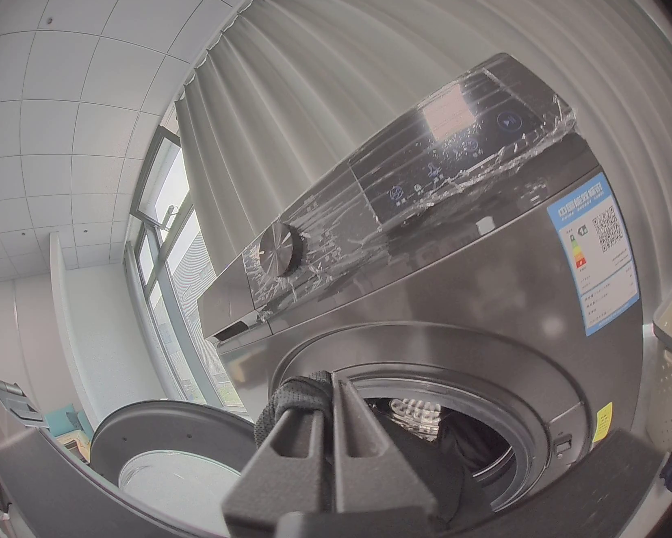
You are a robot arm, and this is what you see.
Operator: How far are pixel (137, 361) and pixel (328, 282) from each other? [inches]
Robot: 160.2
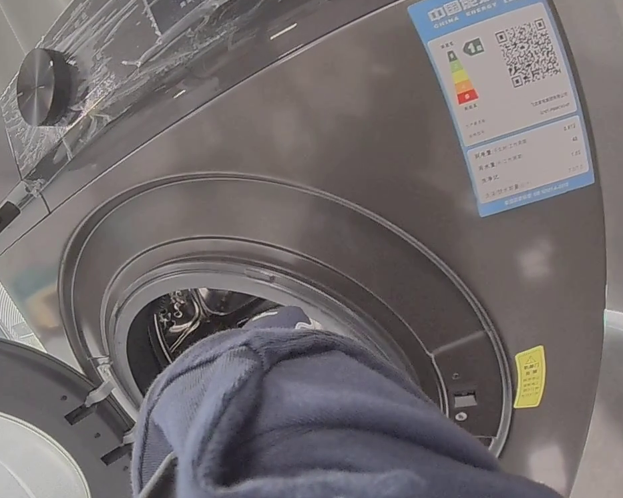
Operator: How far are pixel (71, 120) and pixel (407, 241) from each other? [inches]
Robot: 9.3
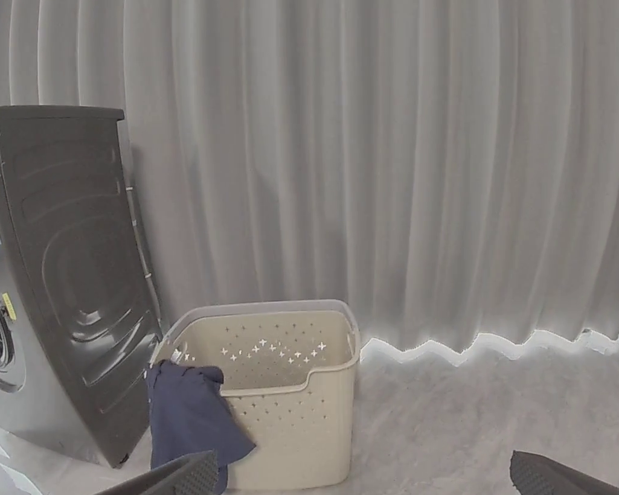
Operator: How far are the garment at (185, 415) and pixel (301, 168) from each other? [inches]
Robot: 27.0
